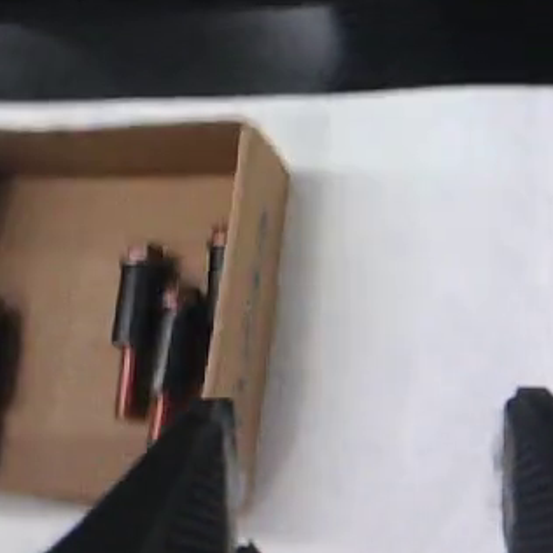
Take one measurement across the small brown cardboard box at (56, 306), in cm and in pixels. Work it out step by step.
Real size ≈ 15.1 cm
Edge pixels: (42, 496), (70, 132)
Size in the image = √((70 − 42)² + (496 − 132)²) = 365 px
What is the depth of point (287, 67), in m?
0.398
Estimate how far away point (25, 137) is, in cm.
37.6
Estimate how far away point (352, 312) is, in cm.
34.5
